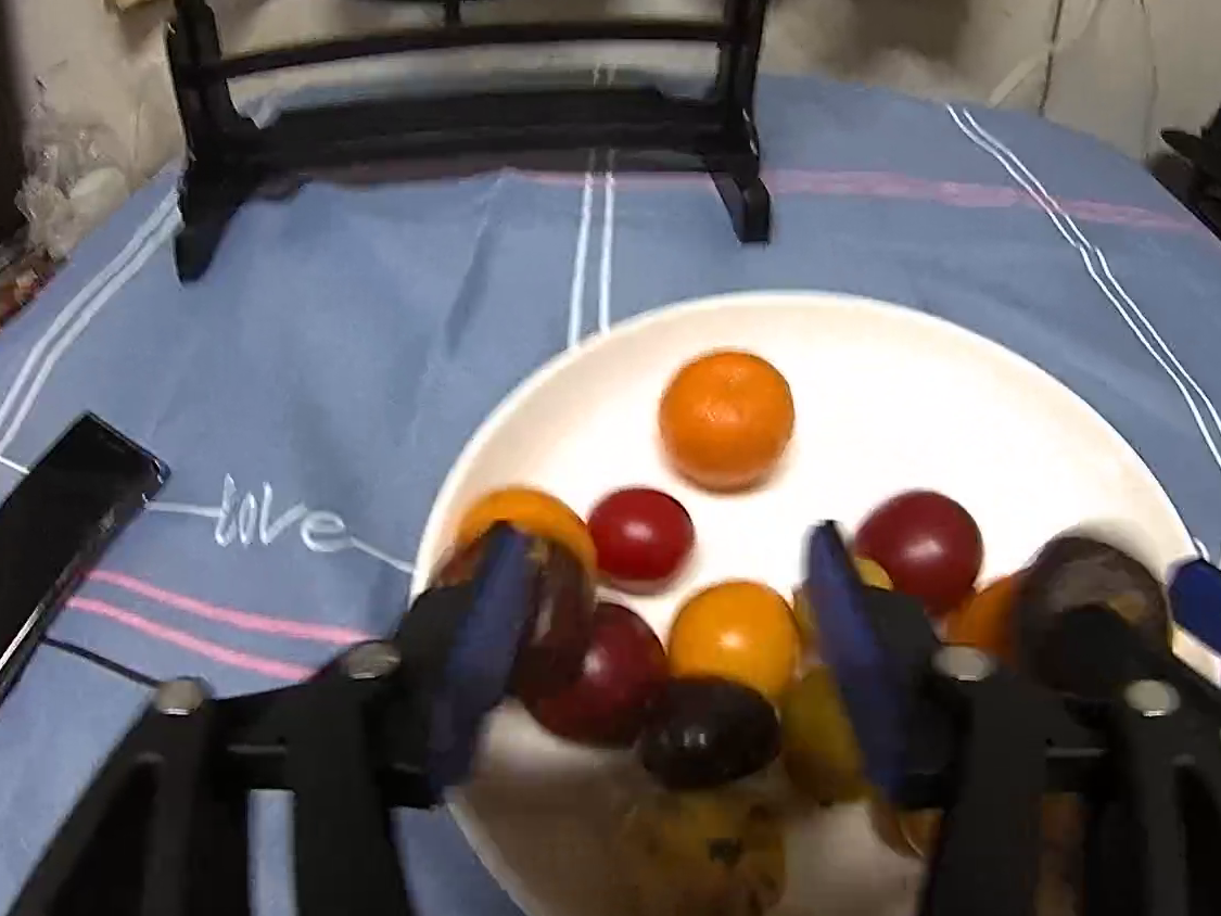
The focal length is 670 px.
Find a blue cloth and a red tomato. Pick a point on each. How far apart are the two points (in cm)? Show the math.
Blue cloth: at (310, 392), depth ≈ 24.9 cm
Red tomato: at (641, 534), depth ≈ 18.4 cm
Difference in the image plane ≈ 14.5 cm
Depth difference = 24.9 − 18.4 = 6.5 cm
Distance = √(difference in the image plane² + depth difference²) = √(14.5² + 6.5²) = 15.9 cm
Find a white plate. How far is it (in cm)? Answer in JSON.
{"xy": [901, 396], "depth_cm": 25.4}
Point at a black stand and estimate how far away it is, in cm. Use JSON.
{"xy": [238, 156], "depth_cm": 35.1}
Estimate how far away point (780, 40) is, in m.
0.960
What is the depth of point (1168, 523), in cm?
18.6
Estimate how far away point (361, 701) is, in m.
0.068
